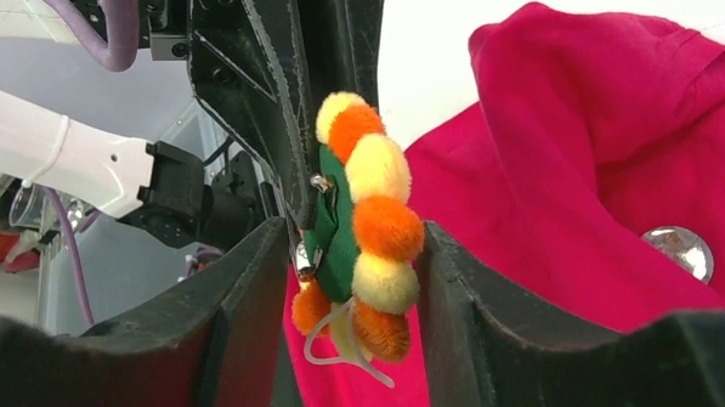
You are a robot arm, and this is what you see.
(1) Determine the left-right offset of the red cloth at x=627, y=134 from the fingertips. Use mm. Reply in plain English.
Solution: From here, 163 mm to the right.
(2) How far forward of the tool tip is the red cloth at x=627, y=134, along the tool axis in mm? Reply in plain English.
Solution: 133 mm.
